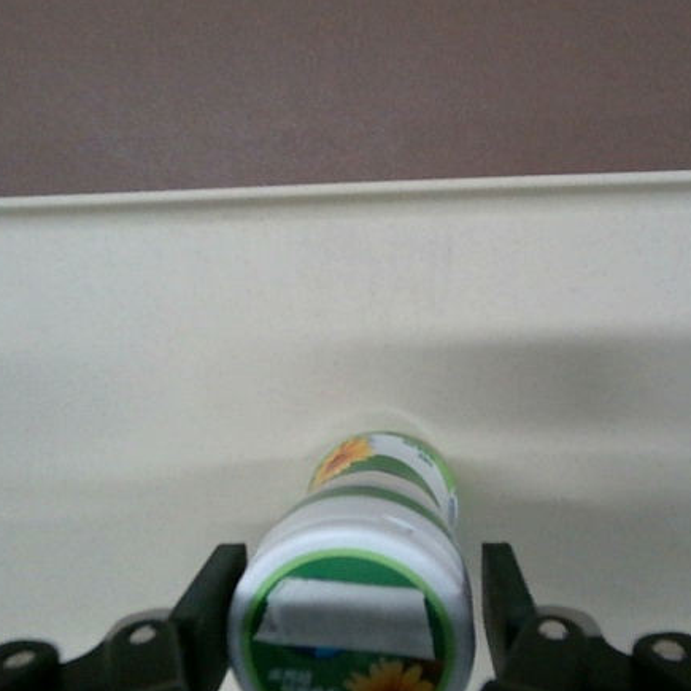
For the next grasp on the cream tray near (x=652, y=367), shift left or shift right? right
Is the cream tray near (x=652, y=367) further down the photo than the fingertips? no
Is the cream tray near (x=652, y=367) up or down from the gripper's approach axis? up
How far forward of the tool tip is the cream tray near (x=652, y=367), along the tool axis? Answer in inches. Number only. 2.2
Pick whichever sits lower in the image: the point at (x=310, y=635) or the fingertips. the point at (x=310, y=635)
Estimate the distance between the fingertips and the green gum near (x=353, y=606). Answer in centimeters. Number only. 2.7
